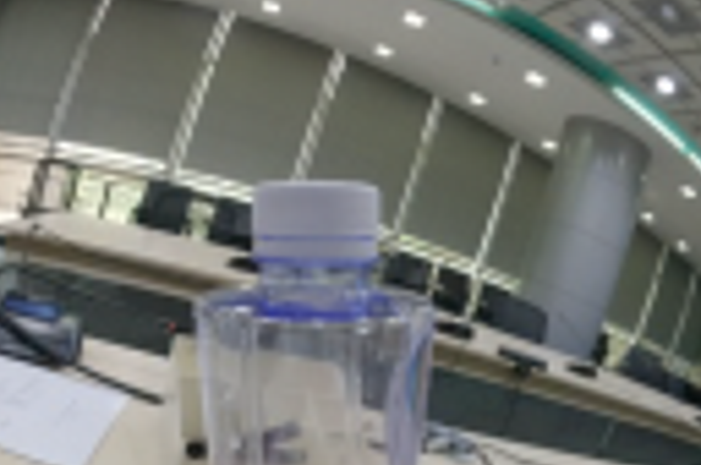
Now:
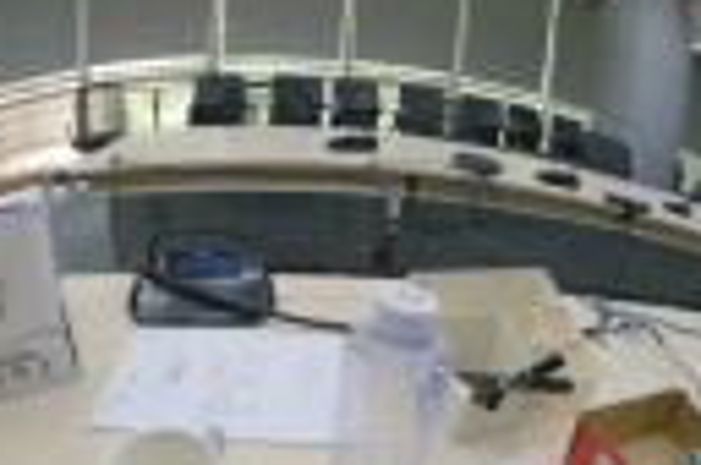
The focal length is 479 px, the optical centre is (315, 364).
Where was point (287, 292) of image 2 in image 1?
[104, 355]
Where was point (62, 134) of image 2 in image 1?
[16, 199]
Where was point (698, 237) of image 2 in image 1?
[599, 398]
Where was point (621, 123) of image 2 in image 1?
[547, 291]
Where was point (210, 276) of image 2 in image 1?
[30, 316]
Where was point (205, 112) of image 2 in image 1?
[147, 216]
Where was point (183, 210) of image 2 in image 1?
[83, 293]
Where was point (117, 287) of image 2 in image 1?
out of view
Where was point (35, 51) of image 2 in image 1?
[18, 107]
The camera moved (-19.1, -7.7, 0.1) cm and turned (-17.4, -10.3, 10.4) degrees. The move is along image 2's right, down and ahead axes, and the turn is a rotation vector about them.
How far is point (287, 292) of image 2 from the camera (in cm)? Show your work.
Same point in image 1: (104, 355)
Lens distortion: too large to triangulate
Depth by eye ≈ 74.3 cm
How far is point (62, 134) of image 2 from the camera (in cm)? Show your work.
Same point in image 1: (16, 199)
Lens distortion: too large to triangulate
Depth by eye ≈ 413.0 cm
